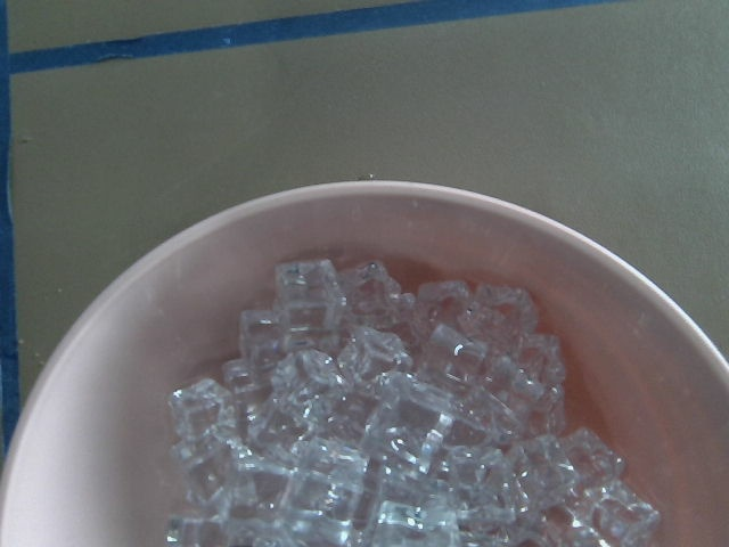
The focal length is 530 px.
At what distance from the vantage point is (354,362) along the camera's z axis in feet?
0.607

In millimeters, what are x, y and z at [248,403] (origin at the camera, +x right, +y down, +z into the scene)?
(-43, 48, 192)

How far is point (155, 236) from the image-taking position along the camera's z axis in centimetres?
24.2

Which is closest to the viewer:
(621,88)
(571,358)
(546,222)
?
(546,222)

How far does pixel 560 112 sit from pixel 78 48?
22.3 centimetres

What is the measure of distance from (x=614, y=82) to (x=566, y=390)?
130 mm

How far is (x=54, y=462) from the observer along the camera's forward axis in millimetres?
153

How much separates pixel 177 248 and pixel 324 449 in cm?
8.9

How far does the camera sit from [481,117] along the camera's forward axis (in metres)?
0.225

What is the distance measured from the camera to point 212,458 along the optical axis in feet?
0.631

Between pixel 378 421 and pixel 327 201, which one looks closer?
pixel 327 201

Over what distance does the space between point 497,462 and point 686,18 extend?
0.639 ft

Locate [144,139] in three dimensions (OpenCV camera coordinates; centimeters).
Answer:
(-10.2, -6.1, 24.3)

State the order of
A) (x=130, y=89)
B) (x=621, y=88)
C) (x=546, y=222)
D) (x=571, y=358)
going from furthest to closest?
(x=130, y=89), (x=621, y=88), (x=571, y=358), (x=546, y=222)

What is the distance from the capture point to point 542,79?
22.3 centimetres

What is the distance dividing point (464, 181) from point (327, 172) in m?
0.060

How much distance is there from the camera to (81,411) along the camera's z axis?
15.7cm

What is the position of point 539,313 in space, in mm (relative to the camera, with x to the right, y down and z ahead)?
(58, 14, 177)

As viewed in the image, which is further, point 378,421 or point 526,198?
point 526,198

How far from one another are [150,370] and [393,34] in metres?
0.170

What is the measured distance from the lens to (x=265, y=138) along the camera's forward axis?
23.6 cm

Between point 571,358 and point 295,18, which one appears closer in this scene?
point 571,358

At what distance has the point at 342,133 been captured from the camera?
0.232 m
